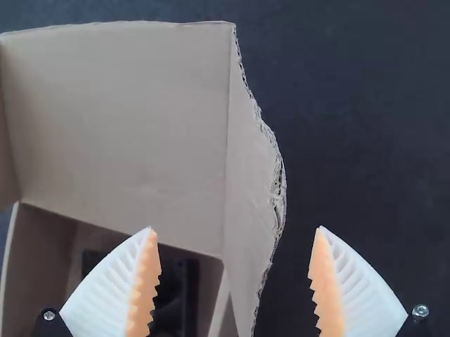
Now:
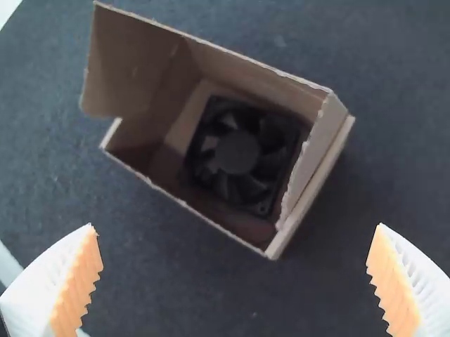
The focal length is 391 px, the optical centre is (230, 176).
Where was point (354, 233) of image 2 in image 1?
out of view
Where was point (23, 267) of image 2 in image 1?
out of view
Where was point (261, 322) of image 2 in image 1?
out of view
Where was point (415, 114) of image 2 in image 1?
[356, 205]
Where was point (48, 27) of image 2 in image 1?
out of view
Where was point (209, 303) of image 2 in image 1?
out of view
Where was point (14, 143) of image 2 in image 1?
out of view
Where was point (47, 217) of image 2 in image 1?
out of view
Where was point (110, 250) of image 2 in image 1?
out of view
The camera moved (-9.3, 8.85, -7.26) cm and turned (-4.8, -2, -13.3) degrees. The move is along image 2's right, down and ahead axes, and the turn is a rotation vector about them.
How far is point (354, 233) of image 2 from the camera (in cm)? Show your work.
Match in image 1: out of view, so can't triangulate
Depth ~ 35.3 cm
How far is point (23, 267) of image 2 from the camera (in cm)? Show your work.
Match in image 1: out of view, so can't triangulate
Depth ~ 41.2 cm
